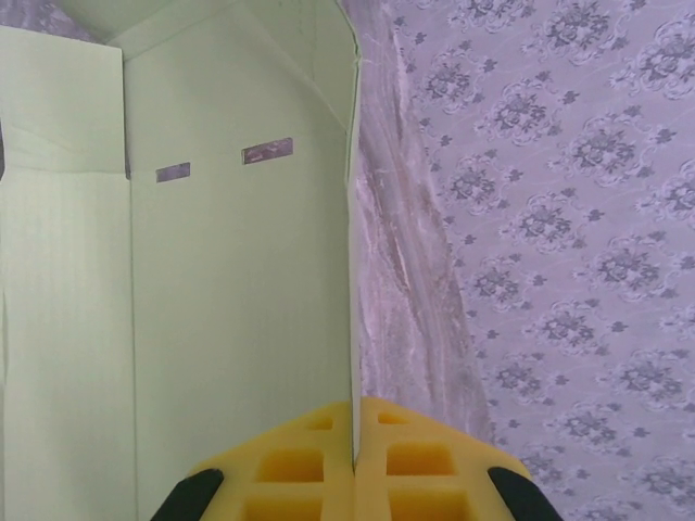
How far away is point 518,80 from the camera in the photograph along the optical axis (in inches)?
16.71

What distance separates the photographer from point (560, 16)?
39.2 cm

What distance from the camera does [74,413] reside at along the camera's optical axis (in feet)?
0.493

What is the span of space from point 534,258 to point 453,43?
0.246 m

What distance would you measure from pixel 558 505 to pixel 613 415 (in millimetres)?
146

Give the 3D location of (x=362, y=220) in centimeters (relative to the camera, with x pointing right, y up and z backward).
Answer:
(1.1, 3.3, -35.1)

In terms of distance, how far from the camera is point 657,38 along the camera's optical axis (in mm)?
359

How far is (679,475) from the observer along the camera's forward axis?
1.405ft

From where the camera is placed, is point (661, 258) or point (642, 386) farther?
point (642, 386)

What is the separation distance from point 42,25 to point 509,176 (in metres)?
0.405

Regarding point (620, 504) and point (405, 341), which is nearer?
point (405, 341)

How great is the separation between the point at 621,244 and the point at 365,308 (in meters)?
0.267

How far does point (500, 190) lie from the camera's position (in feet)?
1.506

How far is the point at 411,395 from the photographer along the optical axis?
0.368 m

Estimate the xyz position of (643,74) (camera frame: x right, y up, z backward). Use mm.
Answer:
(259, 164, -369)

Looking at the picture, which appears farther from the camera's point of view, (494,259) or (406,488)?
(494,259)

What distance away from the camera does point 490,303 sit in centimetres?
49.4

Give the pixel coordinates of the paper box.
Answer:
(217,326)
